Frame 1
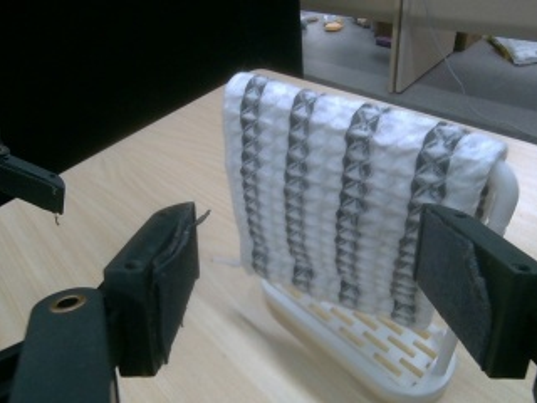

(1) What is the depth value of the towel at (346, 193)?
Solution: around 7.0in
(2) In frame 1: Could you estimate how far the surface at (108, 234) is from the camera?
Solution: around 16.5in
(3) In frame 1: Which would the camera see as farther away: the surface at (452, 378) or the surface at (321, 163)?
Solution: the surface at (452, 378)
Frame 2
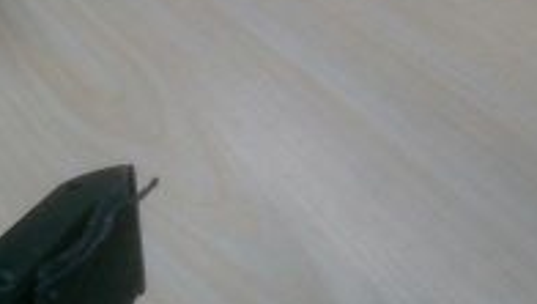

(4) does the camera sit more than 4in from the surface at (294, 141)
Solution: yes
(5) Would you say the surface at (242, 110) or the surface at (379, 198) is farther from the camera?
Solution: the surface at (242, 110)
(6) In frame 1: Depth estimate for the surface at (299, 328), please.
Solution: around 11.8in
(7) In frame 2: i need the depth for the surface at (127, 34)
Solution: around 8.0in
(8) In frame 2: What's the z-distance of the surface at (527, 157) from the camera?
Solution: around 6.1in
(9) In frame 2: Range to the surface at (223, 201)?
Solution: around 6.3in
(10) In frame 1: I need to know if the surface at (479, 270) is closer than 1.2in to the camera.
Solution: no
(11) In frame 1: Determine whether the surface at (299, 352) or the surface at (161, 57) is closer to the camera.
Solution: the surface at (299, 352)
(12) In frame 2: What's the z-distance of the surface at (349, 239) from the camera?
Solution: around 5.9in
